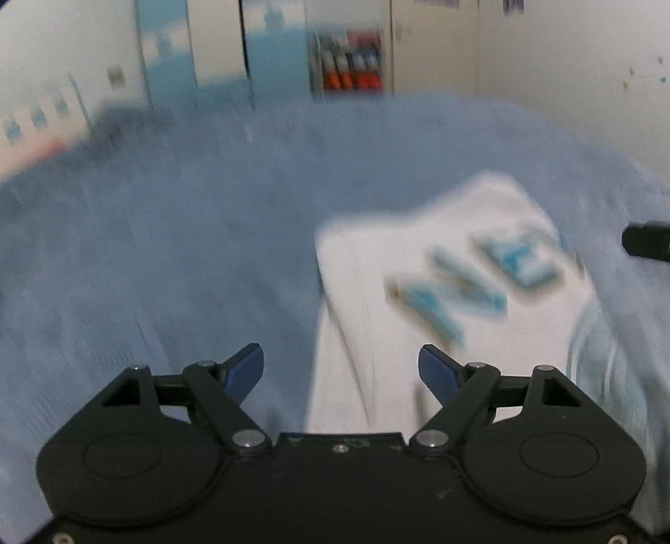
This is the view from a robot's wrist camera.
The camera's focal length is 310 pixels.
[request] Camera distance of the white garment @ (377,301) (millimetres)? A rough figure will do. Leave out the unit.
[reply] 254
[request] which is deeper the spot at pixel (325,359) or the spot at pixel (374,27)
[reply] spot at pixel (374,27)
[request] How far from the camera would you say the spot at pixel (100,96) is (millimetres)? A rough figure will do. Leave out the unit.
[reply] 1113
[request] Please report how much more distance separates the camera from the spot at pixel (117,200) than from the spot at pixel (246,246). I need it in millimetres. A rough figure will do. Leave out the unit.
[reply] 163
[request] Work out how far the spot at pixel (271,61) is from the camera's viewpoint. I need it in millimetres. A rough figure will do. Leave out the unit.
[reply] 1600
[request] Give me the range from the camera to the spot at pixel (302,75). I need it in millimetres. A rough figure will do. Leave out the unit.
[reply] 1690
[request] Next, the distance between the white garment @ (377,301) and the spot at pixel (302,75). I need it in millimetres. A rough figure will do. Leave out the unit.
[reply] 1958
